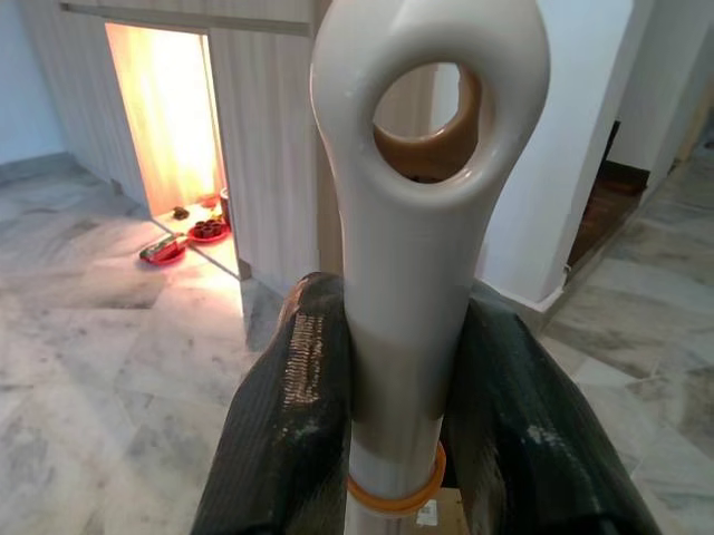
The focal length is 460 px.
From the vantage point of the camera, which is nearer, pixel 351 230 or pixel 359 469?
pixel 351 230

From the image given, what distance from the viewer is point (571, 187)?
108.9 centimetres

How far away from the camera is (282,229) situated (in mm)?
1212

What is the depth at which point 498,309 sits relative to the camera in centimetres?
7.8

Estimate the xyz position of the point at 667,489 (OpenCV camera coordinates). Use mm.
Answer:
(603, 447, 911)

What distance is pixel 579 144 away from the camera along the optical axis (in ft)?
3.42

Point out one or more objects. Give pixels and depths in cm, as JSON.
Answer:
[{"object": "cream broom handle", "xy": [418, 223], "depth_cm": 6.0}]

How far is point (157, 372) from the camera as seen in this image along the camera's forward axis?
44.84 inches

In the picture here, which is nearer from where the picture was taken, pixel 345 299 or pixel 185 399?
pixel 345 299

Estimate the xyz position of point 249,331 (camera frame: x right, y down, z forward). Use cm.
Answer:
(-32.6, 18.4, 128.0)

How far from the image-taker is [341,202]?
6.4cm

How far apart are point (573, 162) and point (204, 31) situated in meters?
0.95

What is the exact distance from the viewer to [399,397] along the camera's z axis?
7.9 cm

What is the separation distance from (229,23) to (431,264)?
1.18 meters

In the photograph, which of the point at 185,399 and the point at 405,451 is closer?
the point at 405,451

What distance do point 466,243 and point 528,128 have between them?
0.02 meters

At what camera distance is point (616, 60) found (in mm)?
932
